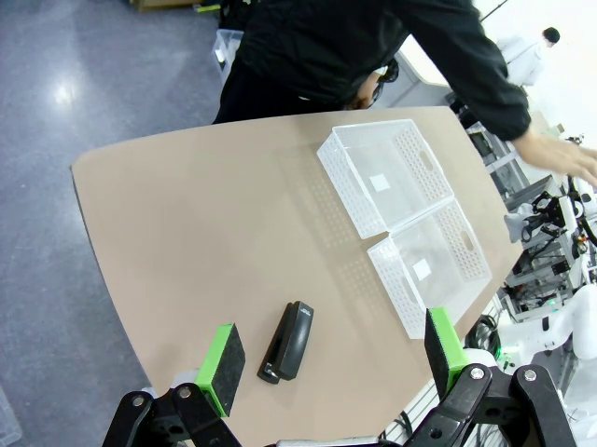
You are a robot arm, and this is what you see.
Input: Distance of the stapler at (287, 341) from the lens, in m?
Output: 0.424 metres.
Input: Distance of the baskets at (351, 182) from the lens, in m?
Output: 0.595 metres.
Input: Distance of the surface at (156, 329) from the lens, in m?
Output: 0.389 metres.
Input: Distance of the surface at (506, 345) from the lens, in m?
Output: 0.909 metres.
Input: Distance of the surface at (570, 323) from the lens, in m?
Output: 0.739 metres.
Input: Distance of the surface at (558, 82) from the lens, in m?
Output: 2.416 metres.
